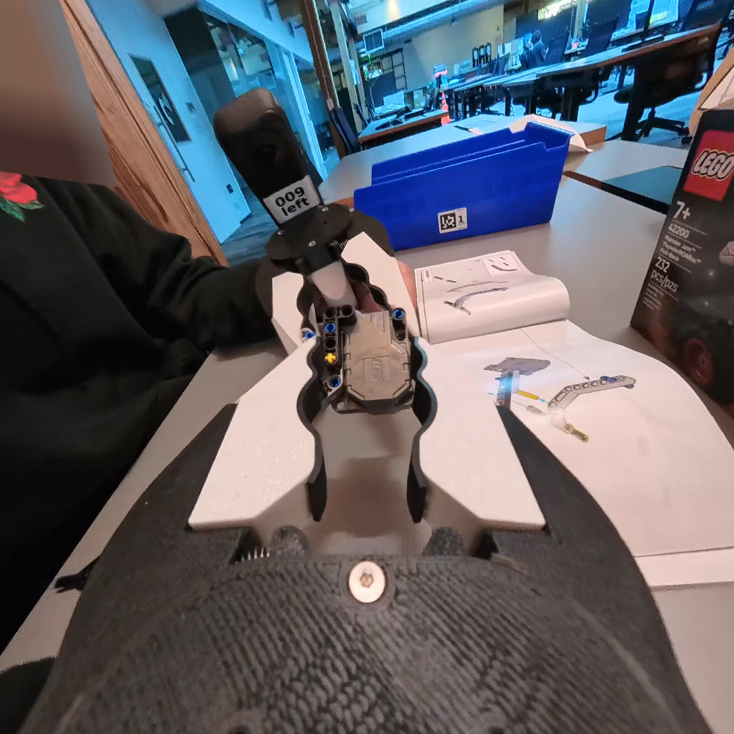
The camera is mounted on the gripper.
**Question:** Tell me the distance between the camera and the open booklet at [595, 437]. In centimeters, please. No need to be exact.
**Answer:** 16

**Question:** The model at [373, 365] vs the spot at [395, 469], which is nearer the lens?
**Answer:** model at [373, 365]

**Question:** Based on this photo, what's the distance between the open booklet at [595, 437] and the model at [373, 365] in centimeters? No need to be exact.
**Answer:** 12

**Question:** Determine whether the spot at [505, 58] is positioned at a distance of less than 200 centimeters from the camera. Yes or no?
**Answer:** No

